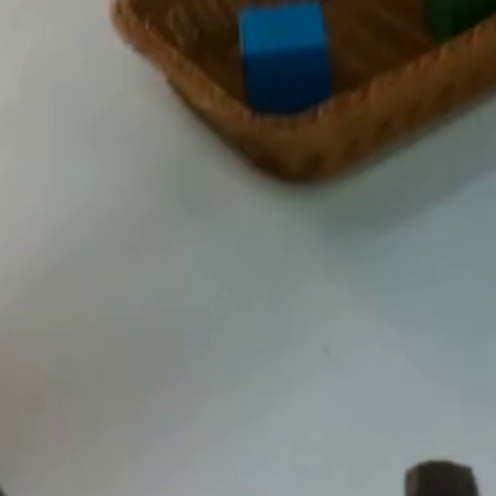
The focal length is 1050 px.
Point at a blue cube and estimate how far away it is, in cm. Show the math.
Position in the image: (286, 45)
Endpoints: (242, 62), (329, 54)
Span in pixels = sqrt((329 - 242)**2 + (62 - 54)**2) = 87 px
Physical span ~ 5.1 cm
Depth = focal length * physical span / span in pixels = 1050 * 5.1 / 87 = 61.6 cm
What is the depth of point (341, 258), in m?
0.562
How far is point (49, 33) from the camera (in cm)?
73.3
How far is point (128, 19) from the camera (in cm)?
62.7
